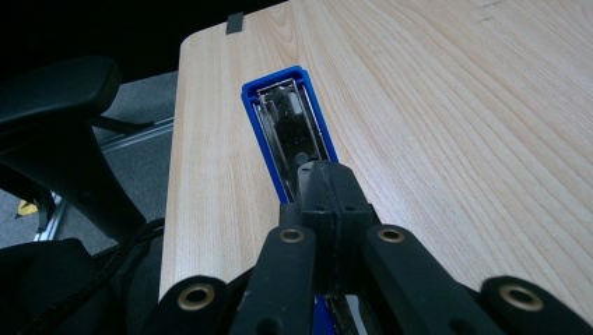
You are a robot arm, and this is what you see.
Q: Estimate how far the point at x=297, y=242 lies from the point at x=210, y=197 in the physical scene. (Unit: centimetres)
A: The estimated distance from the point at x=297, y=242 to the point at x=210, y=197 is 16.0cm.
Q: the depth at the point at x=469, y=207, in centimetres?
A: The point at x=469, y=207 sits 17.0cm from the camera.
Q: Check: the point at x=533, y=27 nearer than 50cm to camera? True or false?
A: true
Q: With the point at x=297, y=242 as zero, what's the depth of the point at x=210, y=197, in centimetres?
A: The additional distance from the camera to the point at x=210, y=197, beyond the point at x=297, y=242, is 14.8cm.
